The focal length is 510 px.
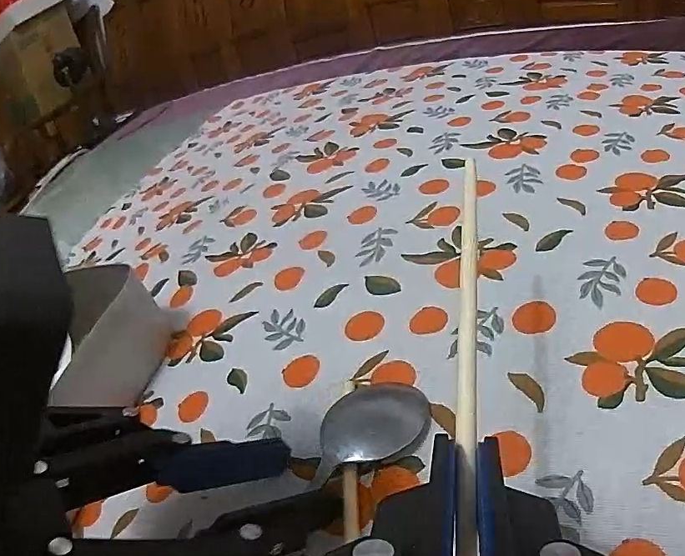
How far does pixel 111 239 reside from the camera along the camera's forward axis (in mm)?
529

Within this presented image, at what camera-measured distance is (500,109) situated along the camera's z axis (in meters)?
0.428

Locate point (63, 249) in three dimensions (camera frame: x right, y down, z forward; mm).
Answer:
(-362, -43, 591)

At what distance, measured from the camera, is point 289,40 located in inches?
55.28

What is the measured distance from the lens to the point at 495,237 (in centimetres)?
28.7

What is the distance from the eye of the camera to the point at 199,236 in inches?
17.02

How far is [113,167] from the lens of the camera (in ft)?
2.622

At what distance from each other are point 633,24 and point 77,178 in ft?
3.780

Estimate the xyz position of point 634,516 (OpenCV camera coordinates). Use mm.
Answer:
(97, 82, 142)

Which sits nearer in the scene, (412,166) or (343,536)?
(343,536)

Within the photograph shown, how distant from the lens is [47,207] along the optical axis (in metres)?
0.829

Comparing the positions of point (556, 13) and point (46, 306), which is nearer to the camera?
point (46, 306)

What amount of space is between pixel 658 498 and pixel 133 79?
2.132 meters

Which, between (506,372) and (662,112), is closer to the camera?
(506,372)

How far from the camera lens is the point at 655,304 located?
8.13 inches

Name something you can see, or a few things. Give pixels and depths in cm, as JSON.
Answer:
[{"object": "metal spoon", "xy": [377, 422], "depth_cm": 21.0}]

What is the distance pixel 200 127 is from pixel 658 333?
693mm

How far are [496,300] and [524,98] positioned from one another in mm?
269
